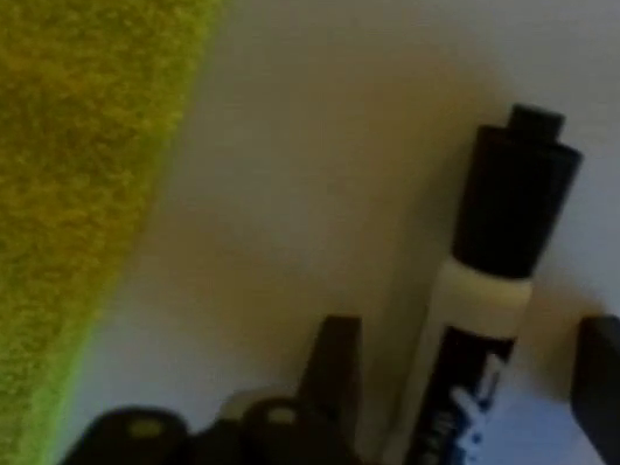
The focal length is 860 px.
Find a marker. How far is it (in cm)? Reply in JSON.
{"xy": [523, 167], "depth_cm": 14.4}
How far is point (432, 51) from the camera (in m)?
0.149
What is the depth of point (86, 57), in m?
0.145
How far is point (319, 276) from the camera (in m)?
0.162
